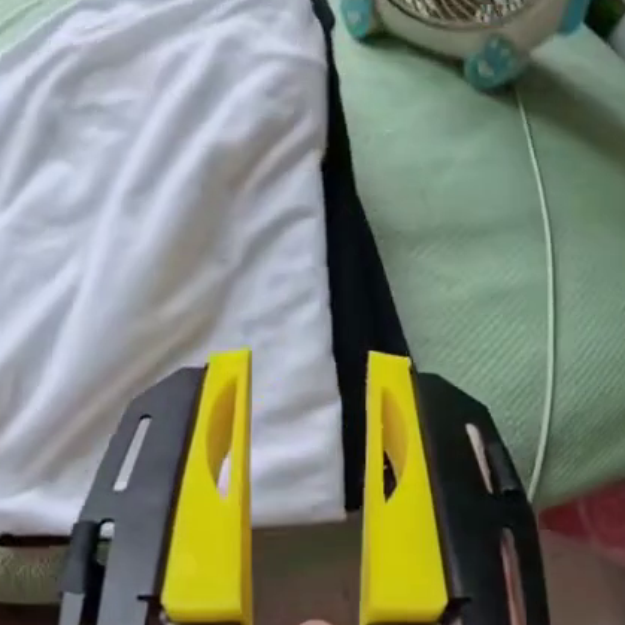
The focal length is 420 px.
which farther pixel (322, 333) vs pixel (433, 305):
pixel (433, 305)
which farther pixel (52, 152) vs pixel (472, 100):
pixel (472, 100)
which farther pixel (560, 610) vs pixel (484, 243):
pixel (560, 610)
